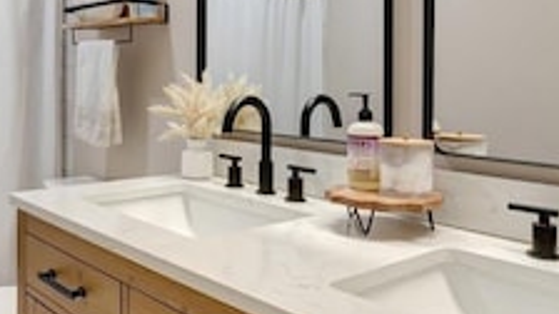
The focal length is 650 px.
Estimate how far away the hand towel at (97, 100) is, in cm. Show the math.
Endpoints: (97, 39), (97, 148)
Real span ~ 37.3 cm
Span in the image = 148 - 39 = 109 px
Distance = focal length * real span / span in the image = 650 * 37.3 / 109 = 222.4 cm
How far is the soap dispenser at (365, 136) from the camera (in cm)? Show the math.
Endpoints: (365, 93), (365, 191)
Real span ~ 19.8 cm
Span in the image = 191 - 93 = 98 px
Distance = focal length * real span / span in the image = 650 * 19.8 / 98 = 131.3 cm
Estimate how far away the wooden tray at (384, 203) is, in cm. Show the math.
Endpoints: (325, 197), (441, 203)
Real span ~ 21.4 cm
Span in the image = sqrt((441 - 325)**2 + (203 - 197)**2) = 116 px
Distance = focal length * real span / span in the image = 650 * 21.4 / 116 = 119.9 cm
